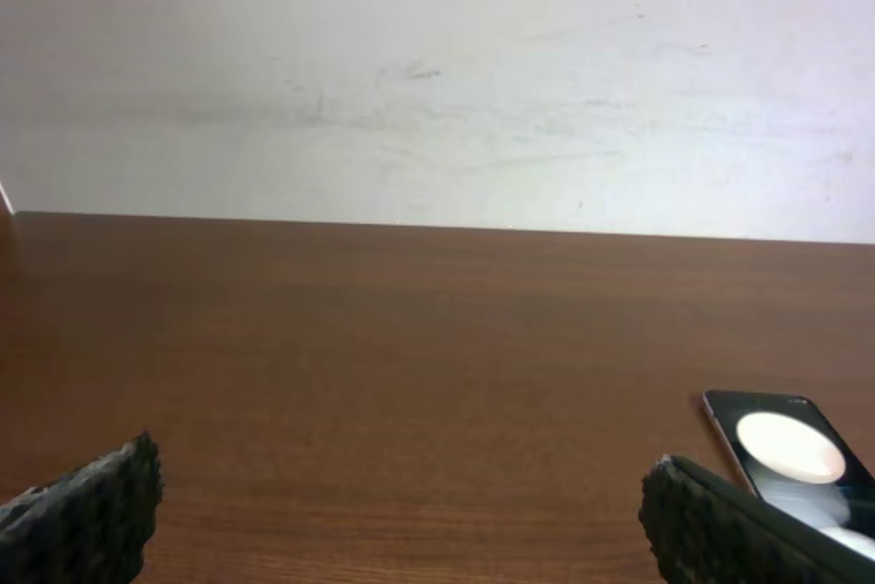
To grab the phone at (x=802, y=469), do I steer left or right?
right
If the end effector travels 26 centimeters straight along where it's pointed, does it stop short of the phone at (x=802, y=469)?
no
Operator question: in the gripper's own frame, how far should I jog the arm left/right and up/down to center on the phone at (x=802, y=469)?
right by 22.9 centimeters and down by 15.5 centimeters
